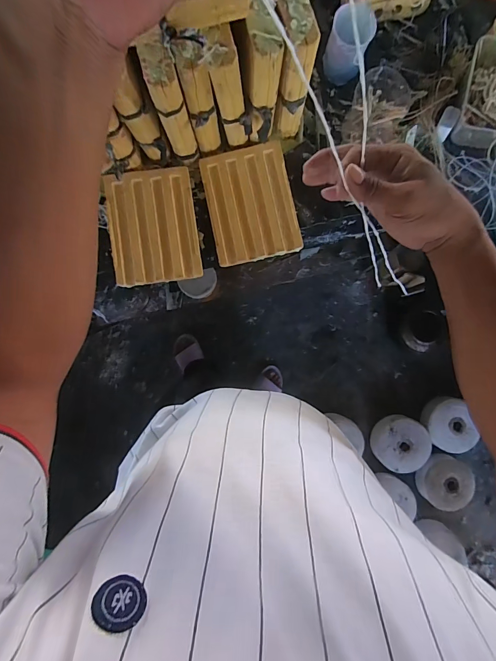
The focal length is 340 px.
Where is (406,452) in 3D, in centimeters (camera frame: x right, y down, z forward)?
(63.4, 48.9, 133.4)

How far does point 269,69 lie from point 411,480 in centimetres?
147.5

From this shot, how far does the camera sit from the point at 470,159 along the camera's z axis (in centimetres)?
67.7

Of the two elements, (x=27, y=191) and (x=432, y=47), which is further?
(x=432, y=47)

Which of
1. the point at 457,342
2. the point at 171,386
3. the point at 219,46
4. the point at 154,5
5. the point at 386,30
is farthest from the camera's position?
the point at 171,386

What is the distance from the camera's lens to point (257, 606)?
0.573 feet

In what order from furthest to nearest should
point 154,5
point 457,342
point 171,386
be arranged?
point 171,386 → point 457,342 → point 154,5

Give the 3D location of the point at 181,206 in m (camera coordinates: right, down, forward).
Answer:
(-0.130, -0.242, 0.668)

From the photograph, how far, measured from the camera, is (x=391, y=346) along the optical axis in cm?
145.0

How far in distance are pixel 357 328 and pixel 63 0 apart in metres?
1.42

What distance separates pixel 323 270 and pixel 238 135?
617 mm

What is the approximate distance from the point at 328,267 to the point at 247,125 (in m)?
0.66

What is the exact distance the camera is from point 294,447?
290 millimetres

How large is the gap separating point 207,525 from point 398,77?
0.86m

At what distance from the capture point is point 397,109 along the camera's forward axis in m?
0.60

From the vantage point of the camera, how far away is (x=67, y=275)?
242 mm

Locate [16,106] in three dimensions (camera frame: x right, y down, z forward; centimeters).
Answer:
(-12.4, -11.9, 18.5)

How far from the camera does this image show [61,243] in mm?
230

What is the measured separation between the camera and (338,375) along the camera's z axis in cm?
144.1

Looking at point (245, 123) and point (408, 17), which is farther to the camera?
point (408, 17)

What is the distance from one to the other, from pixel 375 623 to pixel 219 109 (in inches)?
26.70

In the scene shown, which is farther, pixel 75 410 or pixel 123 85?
pixel 75 410

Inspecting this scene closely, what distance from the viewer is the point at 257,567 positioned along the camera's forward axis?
197 mm
